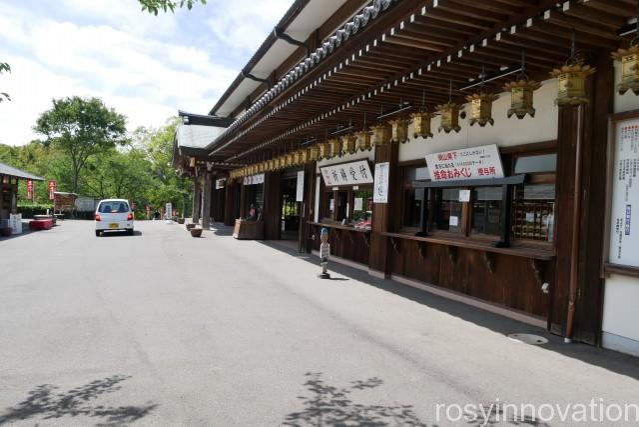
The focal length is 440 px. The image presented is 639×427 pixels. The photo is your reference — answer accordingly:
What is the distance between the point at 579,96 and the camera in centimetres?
482

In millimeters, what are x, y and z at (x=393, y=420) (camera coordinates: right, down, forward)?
(574, 1594, 3402)

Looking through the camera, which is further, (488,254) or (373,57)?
(488,254)

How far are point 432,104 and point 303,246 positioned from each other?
7.80 m

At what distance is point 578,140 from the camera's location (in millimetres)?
5543

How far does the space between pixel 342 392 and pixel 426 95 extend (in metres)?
5.46

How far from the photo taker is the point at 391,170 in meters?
9.84

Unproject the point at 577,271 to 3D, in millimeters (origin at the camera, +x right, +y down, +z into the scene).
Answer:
(3218, 722, 5500)

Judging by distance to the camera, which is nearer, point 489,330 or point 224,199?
point 489,330

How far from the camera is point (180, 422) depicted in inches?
130

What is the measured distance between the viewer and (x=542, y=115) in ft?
20.9

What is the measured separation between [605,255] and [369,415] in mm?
3669

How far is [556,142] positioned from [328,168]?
7.56 metres

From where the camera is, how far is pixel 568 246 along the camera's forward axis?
5.66 meters

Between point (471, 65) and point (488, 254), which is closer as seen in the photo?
point (471, 65)

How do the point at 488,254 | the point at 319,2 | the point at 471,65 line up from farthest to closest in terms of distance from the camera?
the point at 319,2, the point at 488,254, the point at 471,65

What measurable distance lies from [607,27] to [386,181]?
5.63 meters

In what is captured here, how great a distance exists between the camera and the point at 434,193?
8.81 metres

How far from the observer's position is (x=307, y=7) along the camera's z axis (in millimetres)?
11445

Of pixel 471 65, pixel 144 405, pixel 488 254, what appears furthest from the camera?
pixel 488 254

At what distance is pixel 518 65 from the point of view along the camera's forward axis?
5.89 m

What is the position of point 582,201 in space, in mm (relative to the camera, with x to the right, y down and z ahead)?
(3282, -149, 5504)

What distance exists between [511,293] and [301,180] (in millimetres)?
10145
